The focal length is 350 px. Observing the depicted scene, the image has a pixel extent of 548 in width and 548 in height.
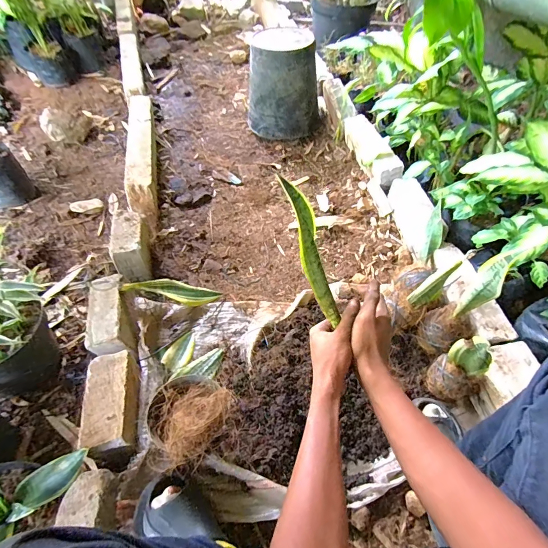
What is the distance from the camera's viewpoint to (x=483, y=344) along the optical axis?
56.1 centimetres

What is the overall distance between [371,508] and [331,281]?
1.887 ft

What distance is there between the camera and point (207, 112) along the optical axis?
1673 millimetres

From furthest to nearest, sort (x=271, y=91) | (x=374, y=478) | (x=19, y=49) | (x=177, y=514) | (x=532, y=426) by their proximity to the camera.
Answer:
1. (x=19, y=49)
2. (x=271, y=91)
3. (x=374, y=478)
4. (x=177, y=514)
5. (x=532, y=426)

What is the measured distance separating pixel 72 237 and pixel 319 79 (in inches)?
48.13

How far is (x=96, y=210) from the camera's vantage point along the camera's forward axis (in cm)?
120.5

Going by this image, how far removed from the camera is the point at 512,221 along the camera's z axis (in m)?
0.837

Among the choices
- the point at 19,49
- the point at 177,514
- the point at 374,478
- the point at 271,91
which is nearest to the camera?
the point at 177,514

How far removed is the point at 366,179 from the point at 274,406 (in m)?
0.902

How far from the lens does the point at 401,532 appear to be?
0.624 m

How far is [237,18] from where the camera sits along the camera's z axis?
2.279m

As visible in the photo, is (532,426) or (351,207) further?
(351,207)

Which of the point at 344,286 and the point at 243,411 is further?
the point at 344,286

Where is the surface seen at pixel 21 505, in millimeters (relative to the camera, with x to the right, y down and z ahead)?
(-397, 365, 555)

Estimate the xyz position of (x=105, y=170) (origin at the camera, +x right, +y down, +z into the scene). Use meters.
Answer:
(-0.629, -0.388, 1.370)

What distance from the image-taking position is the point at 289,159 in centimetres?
146.1

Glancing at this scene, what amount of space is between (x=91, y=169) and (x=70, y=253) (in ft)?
1.438

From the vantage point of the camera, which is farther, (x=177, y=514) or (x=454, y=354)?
(x=454, y=354)

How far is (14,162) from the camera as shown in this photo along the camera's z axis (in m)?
1.185

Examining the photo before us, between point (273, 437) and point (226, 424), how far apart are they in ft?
0.346

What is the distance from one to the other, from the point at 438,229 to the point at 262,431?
2.240 feet

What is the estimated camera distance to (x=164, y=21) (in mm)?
2207

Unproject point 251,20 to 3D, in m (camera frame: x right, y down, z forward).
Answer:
(-0.132, -1.568, 2.257)
